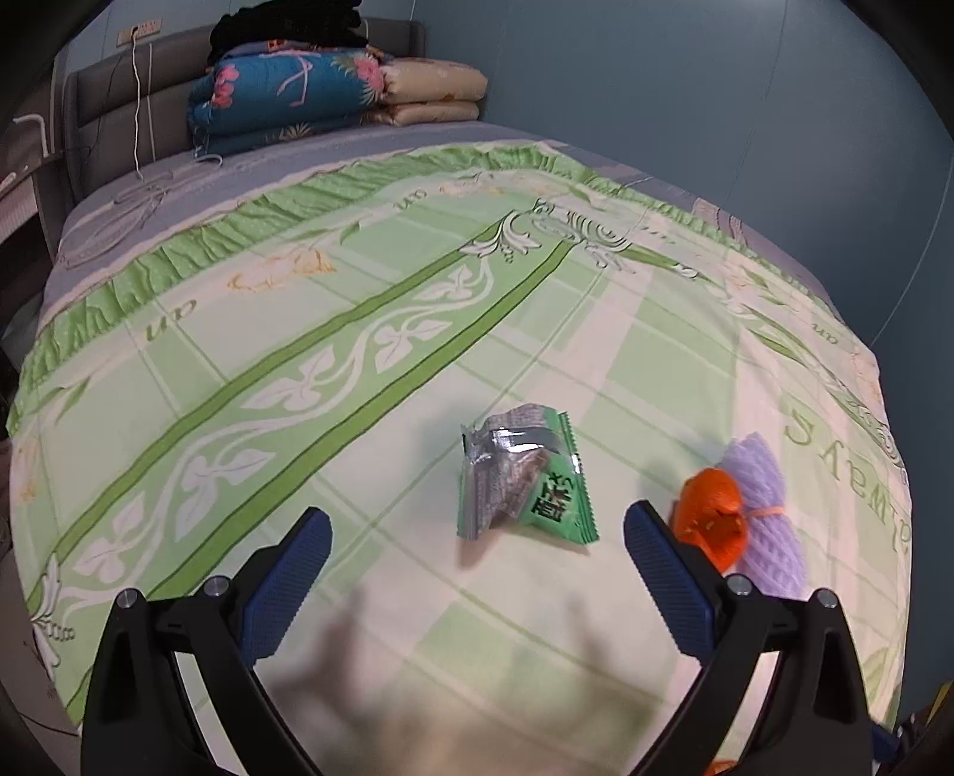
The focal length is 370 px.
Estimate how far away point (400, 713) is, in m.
0.113
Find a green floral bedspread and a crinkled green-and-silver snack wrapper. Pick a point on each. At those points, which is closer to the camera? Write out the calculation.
Green floral bedspread: at (269, 358), depth ≈ 23.5 cm
Crinkled green-and-silver snack wrapper: at (524, 480), depth ≈ 16.3 cm
Depths: 16.3 < 23.5
Answer: crinkled green-and-silver snack wrapper
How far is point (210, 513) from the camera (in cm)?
15.4
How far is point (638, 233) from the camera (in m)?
0.507
